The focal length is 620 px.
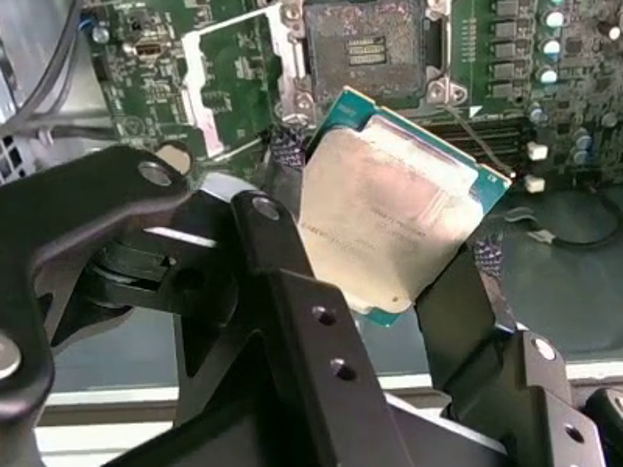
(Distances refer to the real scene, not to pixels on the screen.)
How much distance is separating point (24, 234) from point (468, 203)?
94 mm

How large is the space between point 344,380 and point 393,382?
0.547ft

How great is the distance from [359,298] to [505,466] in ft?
0.231

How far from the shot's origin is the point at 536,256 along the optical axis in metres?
0.314

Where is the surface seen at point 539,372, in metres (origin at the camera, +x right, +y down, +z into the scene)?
(0.041, 0.025, 0.109)

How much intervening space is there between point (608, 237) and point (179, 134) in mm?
234

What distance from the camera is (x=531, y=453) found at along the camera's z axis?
86 mm

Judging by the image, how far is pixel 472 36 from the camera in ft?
1.021

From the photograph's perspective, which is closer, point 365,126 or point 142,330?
point 365,126

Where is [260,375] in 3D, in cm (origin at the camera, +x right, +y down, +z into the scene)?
(-0.7, 2.0, 8.6)

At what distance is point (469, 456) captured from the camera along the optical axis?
0.084m

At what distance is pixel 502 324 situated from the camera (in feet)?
0.412

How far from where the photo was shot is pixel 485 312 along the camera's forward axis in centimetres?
13.0

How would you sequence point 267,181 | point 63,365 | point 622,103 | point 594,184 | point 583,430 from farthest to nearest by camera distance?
point 594,184, point 622,103, point 63,365, point 267,181, point 583,430

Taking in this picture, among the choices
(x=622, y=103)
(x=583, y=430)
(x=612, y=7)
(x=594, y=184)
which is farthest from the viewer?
(x=594, y=184)

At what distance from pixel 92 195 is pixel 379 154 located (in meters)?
0.067

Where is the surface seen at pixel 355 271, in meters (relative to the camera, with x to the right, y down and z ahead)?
(0.011, 0.009, 0.147)

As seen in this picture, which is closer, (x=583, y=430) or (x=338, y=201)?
(x=583, y=430)

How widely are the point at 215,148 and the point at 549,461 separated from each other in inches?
9.40

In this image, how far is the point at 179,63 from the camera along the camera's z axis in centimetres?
32.7

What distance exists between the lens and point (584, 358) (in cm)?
24.5

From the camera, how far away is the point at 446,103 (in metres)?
0.328

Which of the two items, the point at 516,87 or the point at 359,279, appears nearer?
the point at 359,279
